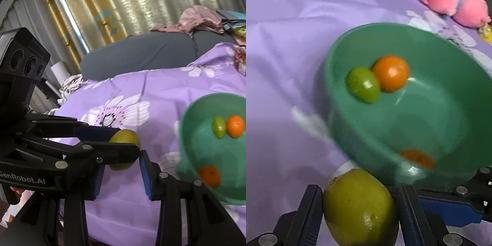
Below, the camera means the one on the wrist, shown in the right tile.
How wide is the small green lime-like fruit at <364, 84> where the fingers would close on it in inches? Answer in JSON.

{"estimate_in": 1.4}

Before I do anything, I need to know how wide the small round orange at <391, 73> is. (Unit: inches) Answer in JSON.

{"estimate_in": 1.7}

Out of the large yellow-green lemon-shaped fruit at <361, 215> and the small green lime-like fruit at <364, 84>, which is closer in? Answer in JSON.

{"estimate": "large yellow-green lemon-shaped fruit"}

